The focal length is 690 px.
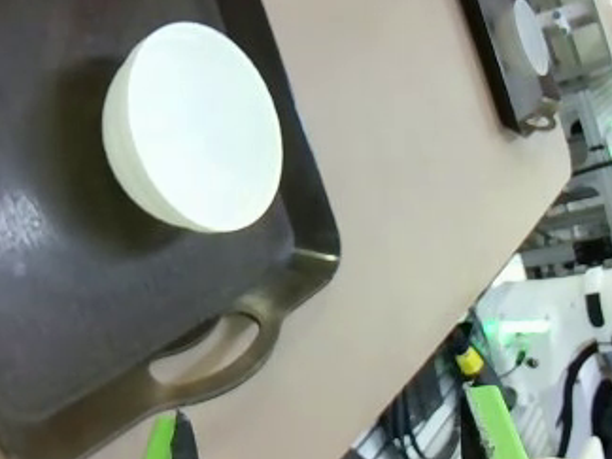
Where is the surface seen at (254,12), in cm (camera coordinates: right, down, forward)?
(-3.5, -14.8, 45.0)

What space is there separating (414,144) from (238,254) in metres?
0.328

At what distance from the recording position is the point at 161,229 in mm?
399

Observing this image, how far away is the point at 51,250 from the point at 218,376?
12.1cm

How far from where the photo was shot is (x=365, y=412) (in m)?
0.561

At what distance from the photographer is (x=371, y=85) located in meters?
0.668

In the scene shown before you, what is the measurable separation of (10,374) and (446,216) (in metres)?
0.547

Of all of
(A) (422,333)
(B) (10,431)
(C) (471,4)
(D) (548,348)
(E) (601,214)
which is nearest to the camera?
(B) (10,431)

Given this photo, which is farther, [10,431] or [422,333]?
[422,333]

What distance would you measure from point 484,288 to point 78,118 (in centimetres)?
59.3

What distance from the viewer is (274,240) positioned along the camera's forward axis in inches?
19.21

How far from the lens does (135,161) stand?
31.8 cm

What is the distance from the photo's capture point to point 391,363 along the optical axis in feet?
1.998

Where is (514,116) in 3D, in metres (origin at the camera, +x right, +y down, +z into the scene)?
(0.298, -0.158, 0.937)

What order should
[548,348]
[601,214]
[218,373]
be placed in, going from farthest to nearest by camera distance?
[601,214] > [548,348] > [218,373]

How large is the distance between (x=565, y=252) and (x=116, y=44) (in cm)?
319.0

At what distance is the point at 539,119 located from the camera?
100.0 centimetres

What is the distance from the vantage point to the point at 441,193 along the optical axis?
75.6 centimetres

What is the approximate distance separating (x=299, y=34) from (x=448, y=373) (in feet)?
2.043

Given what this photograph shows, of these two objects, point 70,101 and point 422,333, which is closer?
point 70,101

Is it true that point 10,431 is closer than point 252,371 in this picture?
Yes

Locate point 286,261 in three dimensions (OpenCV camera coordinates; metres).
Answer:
(-0.014, 0.023, 0.486)

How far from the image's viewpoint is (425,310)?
677mm
